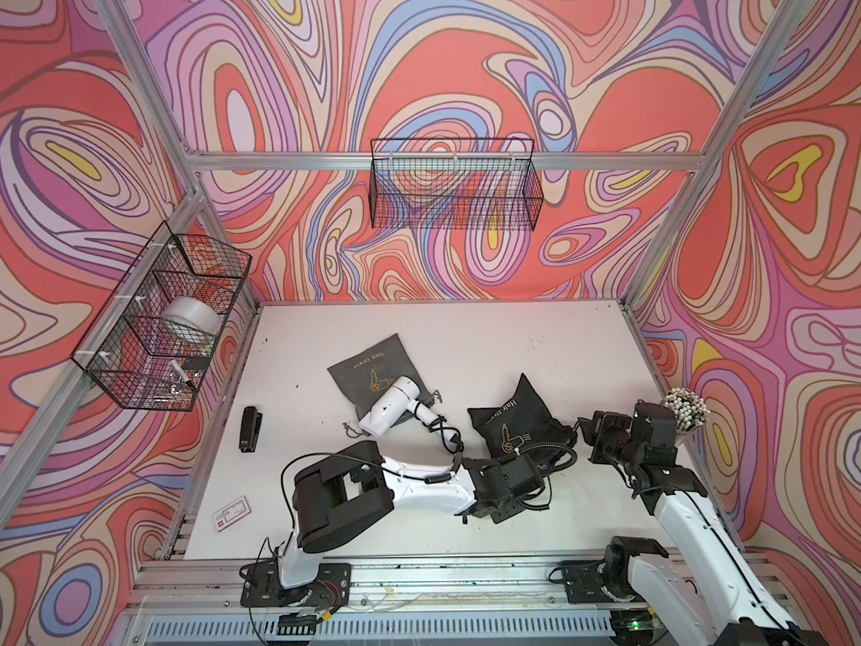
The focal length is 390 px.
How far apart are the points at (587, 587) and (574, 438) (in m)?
0.273
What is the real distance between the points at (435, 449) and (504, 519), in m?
0.230
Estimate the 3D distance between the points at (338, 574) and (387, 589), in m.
0.097
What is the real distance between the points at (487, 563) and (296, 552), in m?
0.414
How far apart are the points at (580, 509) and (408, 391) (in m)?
0.460
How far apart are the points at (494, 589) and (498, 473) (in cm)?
26.7
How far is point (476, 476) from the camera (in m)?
0.624
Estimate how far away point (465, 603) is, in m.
0.738
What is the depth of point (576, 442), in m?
0.838
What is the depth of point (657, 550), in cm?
65.3
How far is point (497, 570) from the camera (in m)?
0.776
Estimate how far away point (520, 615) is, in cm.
72.4
